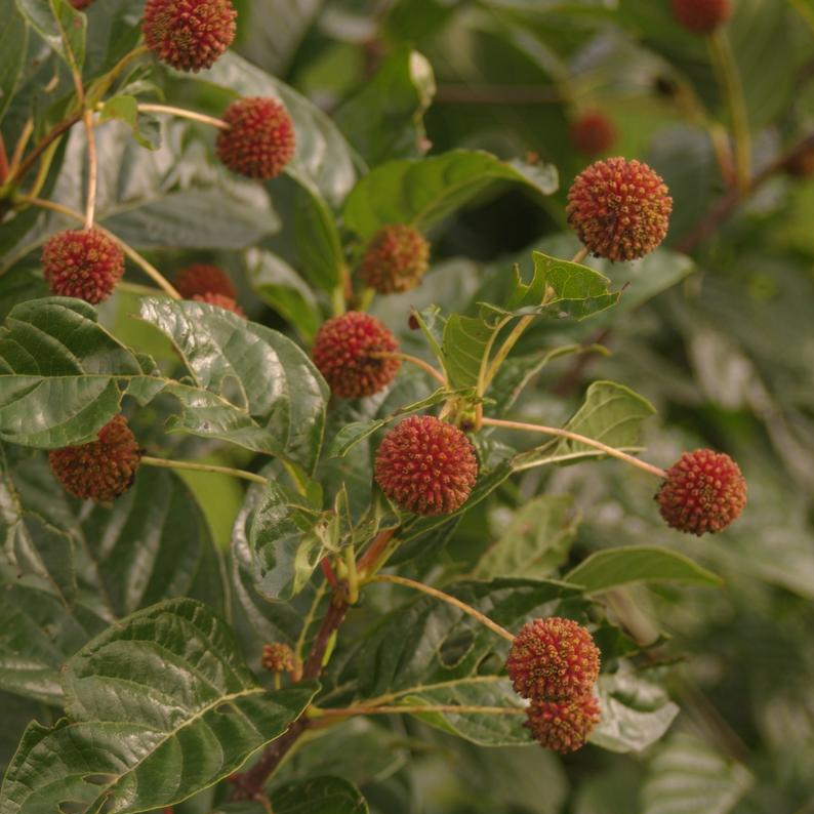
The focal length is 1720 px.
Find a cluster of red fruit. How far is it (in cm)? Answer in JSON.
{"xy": [557, 681], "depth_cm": 33.2}
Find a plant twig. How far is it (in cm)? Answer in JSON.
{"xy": [578, 440], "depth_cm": 34.7}
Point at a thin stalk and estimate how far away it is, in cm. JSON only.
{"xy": [421, 708], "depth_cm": 35.2}
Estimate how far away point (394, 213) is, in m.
0.410
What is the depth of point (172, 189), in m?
0.438
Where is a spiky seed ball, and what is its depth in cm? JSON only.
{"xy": [619, 208], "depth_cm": 34.0}
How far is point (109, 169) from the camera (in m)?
0.425
